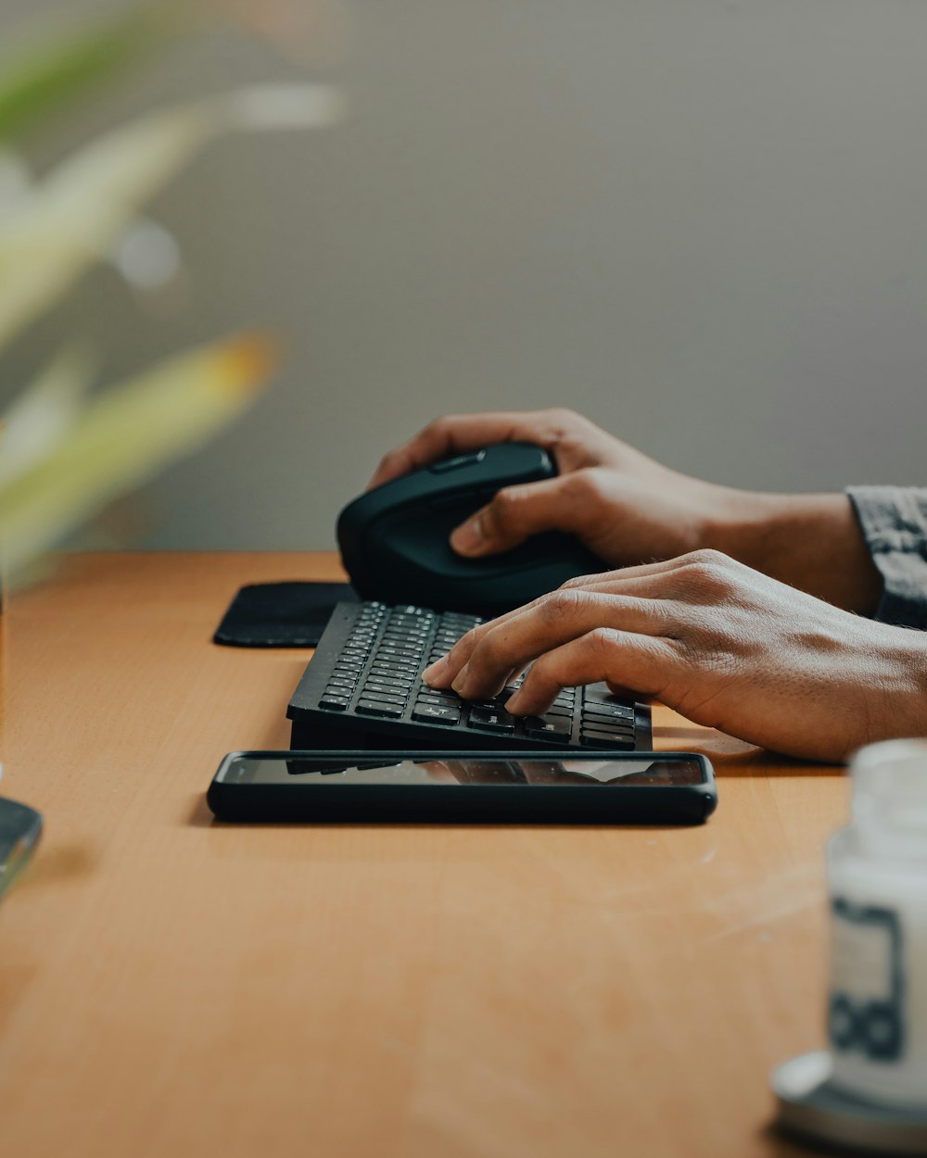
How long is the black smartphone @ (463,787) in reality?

154 mm

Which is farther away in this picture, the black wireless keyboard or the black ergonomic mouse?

The black ergonomic mouse

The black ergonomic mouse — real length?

108 mm

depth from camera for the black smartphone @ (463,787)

585 mm

